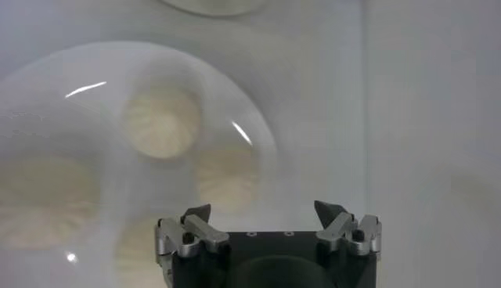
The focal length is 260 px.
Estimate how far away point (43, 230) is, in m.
0.231
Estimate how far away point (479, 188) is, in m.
0.301
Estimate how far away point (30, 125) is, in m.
0.229
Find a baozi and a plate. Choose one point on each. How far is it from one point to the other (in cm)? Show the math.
Baozi: at (163, 123), depth ~ 28.5 cm
Plate: at (47, 79), depth ~ 22.8 cm
Gap across the image ~ 9.2 cm
Depth gap = 28.5 - 22.8 = 5.7 cm
Straight-line distance = sqrt(gap across the image**2 + depth gap**2) = sqrt(9.2**2 + 5.7**2) = 10.8 cm
